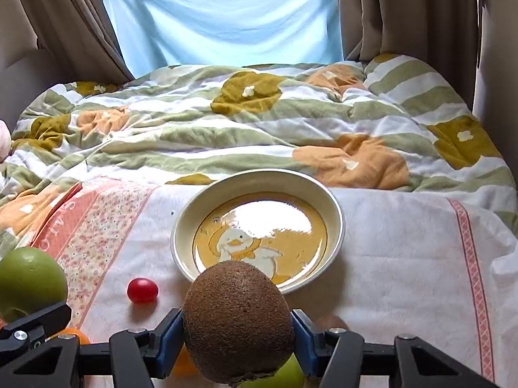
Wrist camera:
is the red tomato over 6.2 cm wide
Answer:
No
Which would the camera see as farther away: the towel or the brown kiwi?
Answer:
The towel
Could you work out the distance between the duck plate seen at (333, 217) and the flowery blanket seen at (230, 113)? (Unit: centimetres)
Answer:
Approx. 73.0 cm
